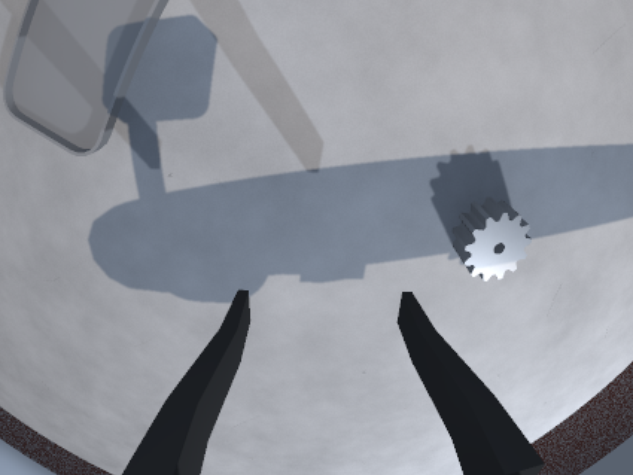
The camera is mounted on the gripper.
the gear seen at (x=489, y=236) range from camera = 17.1 cm
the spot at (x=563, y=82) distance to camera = 15.1 cm
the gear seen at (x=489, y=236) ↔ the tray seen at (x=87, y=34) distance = 23.3 cm
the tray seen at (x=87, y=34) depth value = 13.5 cm
